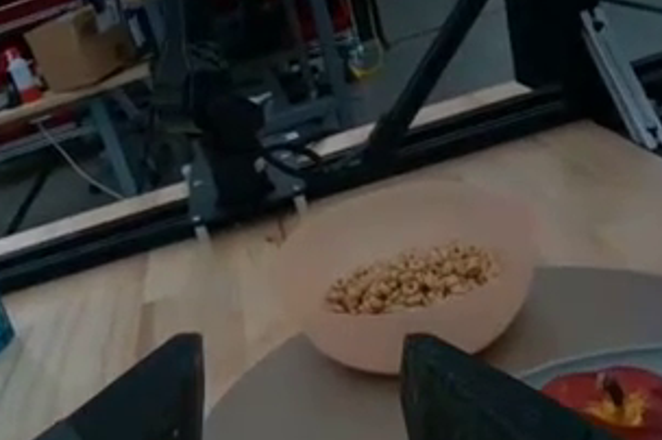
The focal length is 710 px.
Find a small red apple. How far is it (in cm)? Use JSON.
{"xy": [626, 397], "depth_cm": 26.3}
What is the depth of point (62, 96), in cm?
266.8
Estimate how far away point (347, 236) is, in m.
0.54
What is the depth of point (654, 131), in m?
0.63
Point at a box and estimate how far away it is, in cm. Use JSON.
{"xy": [79, 53], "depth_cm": 262.2}
